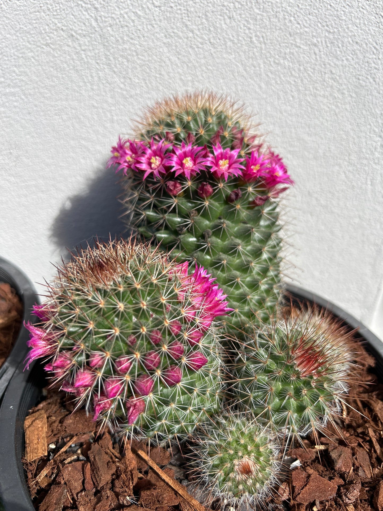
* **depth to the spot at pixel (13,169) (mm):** 325
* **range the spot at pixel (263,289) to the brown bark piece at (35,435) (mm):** 138
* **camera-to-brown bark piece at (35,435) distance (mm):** 235
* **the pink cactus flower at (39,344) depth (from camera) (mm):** 209
